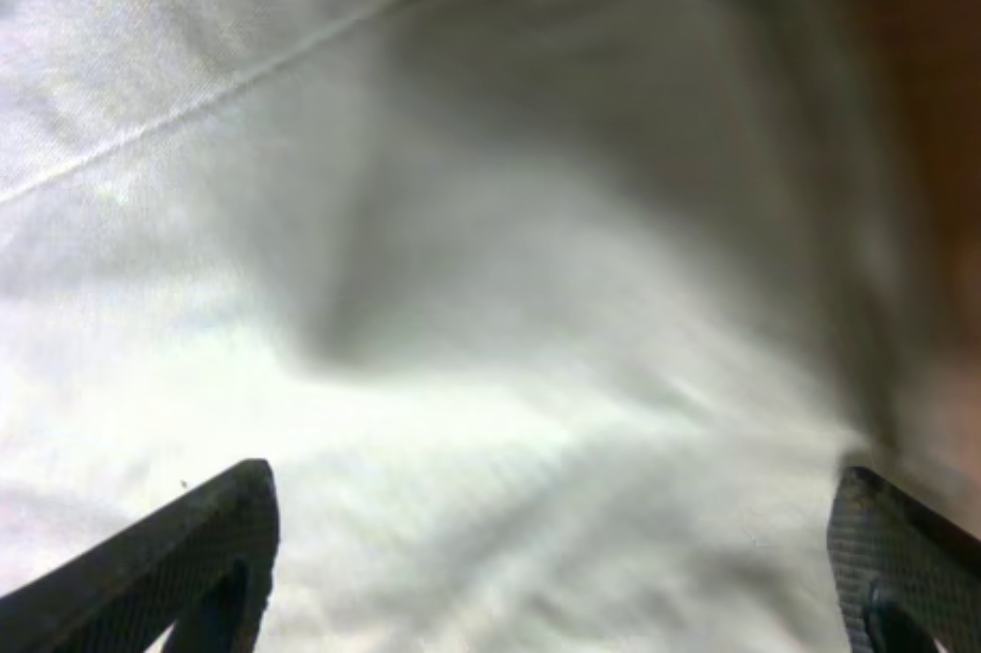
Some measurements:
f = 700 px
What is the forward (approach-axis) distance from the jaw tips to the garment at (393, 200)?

Around 36 mm forward.

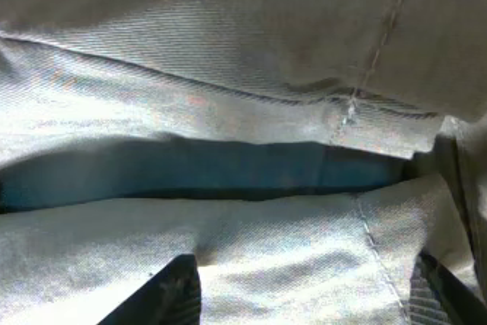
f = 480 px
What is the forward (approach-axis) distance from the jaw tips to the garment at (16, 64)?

Around 6 mm forward.

